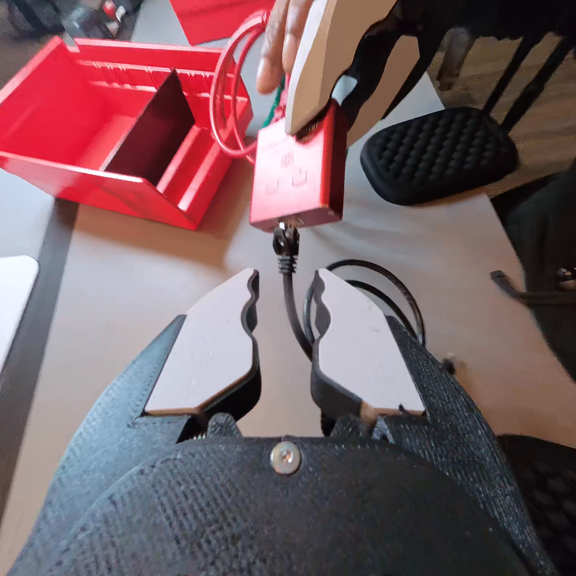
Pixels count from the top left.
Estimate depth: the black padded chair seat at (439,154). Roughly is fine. 315 millimetres
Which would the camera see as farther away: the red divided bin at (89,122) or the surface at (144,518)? the red divided bin at (89,122)
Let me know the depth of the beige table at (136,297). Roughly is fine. 310 millimetres
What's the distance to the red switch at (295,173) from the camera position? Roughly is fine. 139 millimetres
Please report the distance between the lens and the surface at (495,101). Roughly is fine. 750 millimetres
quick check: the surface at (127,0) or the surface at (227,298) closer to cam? the surface at (227,298)
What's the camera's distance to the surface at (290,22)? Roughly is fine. 131 millimetres
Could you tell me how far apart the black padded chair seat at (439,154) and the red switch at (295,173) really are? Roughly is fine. 278 millimetres
